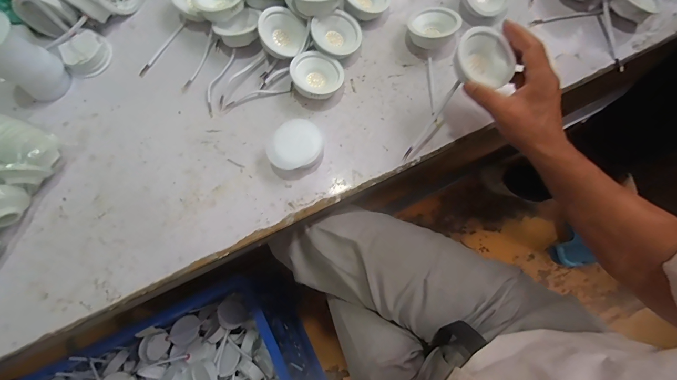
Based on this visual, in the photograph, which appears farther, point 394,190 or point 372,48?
point 394,190

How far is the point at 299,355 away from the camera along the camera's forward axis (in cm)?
91.1

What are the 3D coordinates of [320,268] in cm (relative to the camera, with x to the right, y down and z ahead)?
(-2.5, 11.2, 45.4)

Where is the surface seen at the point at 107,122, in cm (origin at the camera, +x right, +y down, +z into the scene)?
(-32.8, -9.6, 45.7)

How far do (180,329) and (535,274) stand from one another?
111.0cm

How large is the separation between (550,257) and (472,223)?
27.3 cm

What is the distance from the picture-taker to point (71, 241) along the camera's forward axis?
16.44 inches

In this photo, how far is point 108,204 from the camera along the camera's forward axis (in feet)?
1.406

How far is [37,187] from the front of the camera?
1.413 feet

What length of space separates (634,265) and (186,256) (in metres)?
0.507

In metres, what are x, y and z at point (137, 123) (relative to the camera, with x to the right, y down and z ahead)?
(-0.284, -0.095, 0.456)

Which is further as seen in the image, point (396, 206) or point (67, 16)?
point (396, 206)

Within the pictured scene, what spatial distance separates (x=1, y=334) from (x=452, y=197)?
1.101 metres

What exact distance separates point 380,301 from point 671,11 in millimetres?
591

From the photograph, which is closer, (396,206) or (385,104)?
(385,104)

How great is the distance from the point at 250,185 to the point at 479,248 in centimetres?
94.7

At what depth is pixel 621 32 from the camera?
0.466 meters

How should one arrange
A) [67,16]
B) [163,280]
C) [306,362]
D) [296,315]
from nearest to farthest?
[163,280], [67,16], [306,362], [296,315]

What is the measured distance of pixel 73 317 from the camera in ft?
1.303

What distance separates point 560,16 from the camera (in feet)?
1.557

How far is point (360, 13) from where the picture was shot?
45.8 cm

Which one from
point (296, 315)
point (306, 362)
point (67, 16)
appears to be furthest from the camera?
point (296, 315)

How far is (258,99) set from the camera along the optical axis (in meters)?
0.452
